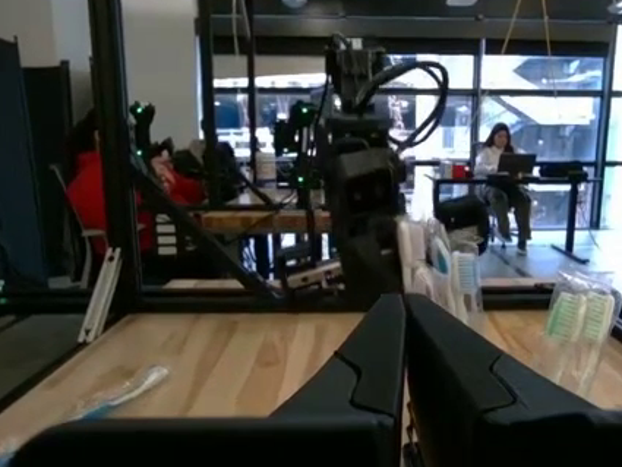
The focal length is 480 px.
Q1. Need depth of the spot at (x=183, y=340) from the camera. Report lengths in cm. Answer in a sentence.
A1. From the viewpoint of this photo, the spot at (x=183, y=340) is 67.6 centimeters away.

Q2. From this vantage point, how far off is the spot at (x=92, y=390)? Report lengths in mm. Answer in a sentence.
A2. From the lens, the spot at (x=92, y=390) is about 548 millimeters away.

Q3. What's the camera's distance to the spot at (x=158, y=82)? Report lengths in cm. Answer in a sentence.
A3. The estimated depth of the spot at (x=158, y=82) from the camera is 368.7 centimeters.

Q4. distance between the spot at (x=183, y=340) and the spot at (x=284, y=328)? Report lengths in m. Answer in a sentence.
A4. The direct distance between the spot at (x=183, y=340) and the spot at (x=284, y=328) works out to 0.140 meters.

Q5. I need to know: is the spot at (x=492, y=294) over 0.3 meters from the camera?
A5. yes

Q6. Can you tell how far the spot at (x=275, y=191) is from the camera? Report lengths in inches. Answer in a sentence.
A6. The camera sees the spot at (x=275, y=191) at a depth of 94.9 inches.

